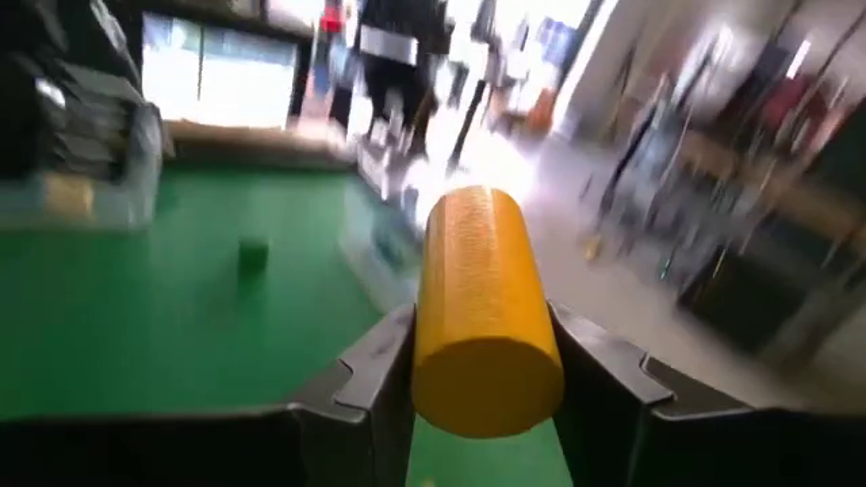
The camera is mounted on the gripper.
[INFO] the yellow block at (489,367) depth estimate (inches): 3.2
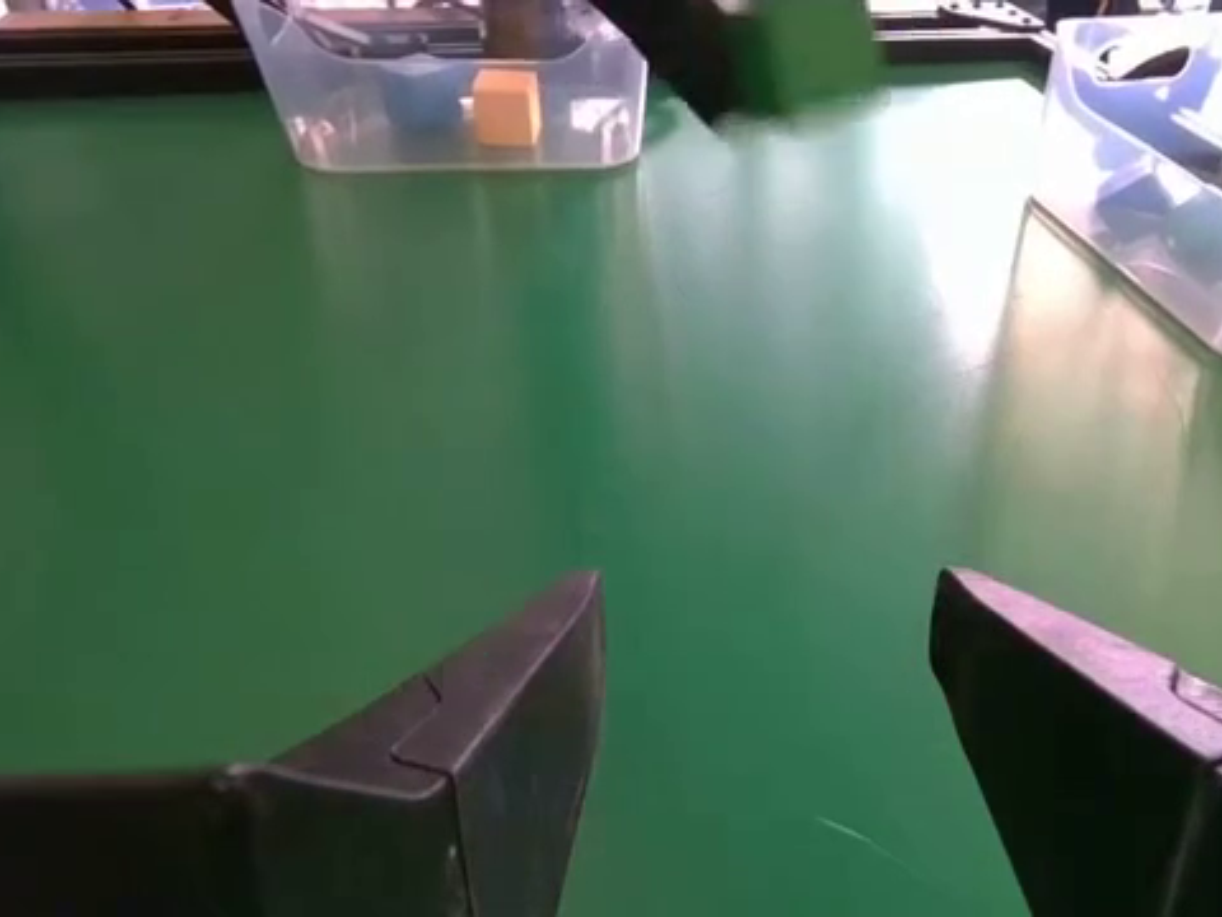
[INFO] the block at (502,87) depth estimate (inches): 16.5
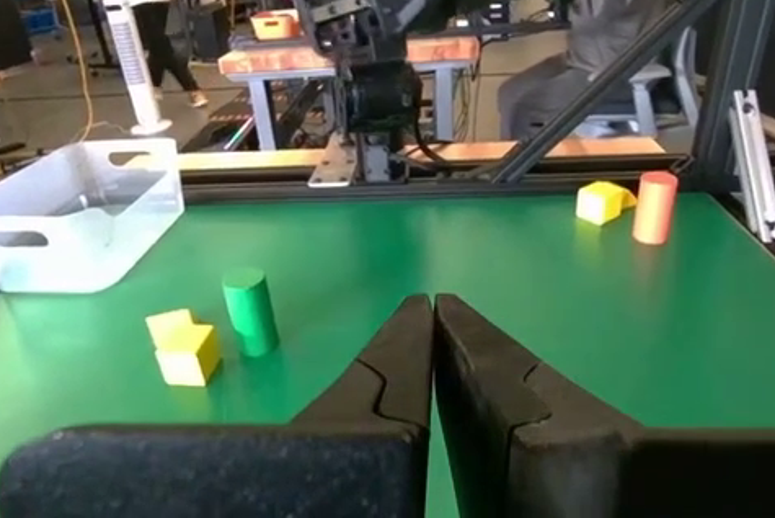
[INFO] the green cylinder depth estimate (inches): 14.2
